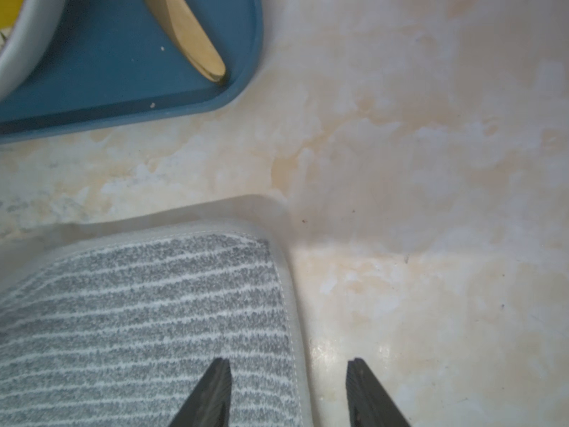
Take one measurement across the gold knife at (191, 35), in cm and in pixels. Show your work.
Real size ≈ 1.5 cm
Endpoints: (177, 46), (202, 29)
Size in the image = √((202 − 177)² + (46 − 29)²) = 30 px
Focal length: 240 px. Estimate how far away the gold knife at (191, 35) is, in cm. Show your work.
Depth = focal length × real size ÷ size in the image = 240 × 1.5 ÷ 30 = 12.0 cm
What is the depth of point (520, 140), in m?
0.121
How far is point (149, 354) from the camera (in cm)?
16.2
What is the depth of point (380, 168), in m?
0.130
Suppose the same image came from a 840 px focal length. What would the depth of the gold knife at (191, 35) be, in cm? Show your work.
Depth = focal length × real size ÷ size in the image = 840 × 1.5 ÷ 30 = 42.0 cm
